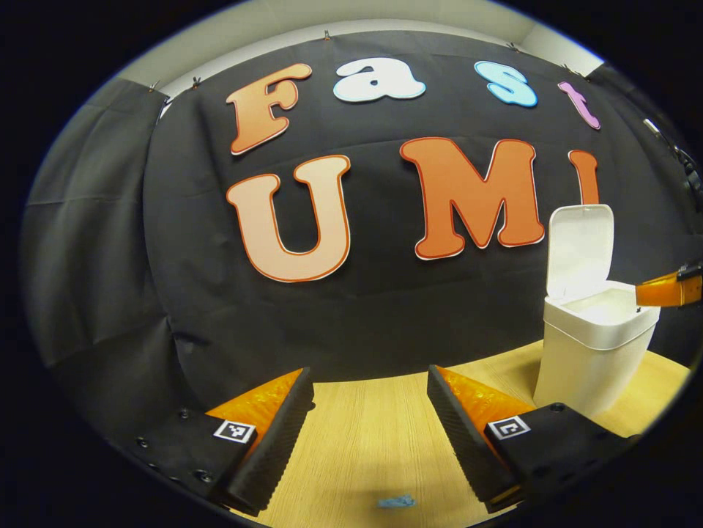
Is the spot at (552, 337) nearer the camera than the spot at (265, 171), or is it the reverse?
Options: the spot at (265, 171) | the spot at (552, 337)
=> the spot at (552, 337)
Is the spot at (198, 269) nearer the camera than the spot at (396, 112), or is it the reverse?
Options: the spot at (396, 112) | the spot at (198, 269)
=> the spot at (396, 112)
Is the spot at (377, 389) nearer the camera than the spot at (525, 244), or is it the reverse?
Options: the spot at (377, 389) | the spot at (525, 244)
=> the spot at (525, 244)
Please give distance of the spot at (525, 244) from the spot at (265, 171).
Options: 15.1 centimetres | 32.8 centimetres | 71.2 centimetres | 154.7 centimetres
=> 71.2 centimetres
